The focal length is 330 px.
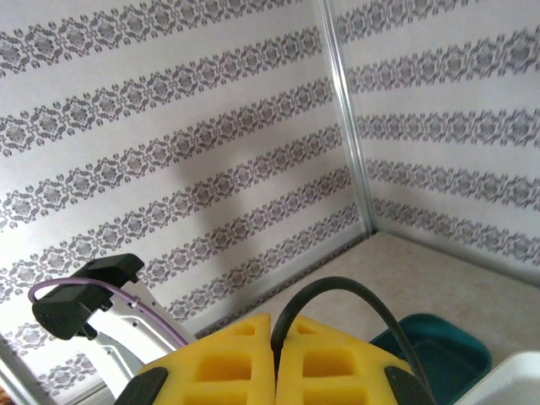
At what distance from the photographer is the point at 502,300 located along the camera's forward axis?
2.261ft

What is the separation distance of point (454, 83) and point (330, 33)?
0.369 meters

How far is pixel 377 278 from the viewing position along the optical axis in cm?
87.2

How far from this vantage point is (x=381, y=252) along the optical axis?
0.971m

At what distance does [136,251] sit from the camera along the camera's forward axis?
2.617 feet

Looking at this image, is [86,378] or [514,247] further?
[86,378]

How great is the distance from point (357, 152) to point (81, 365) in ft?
3.071

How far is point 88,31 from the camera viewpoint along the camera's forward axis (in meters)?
0.657

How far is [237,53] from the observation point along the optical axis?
0.807 metres

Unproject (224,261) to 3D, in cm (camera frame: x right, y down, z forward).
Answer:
(-12.5, 15.1, 91.6)

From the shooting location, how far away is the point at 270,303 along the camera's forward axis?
2.997 feet

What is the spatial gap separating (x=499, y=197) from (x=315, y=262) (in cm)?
53.9

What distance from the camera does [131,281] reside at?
1.346 ft

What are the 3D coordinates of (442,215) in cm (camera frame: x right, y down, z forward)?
(45.0, 2.5, 86.2)

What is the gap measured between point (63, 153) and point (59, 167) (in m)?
0.031

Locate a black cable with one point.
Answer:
(337,283)

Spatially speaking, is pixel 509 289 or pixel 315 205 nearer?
pixel 509 289

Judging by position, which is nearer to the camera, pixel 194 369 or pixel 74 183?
pixel 194 369
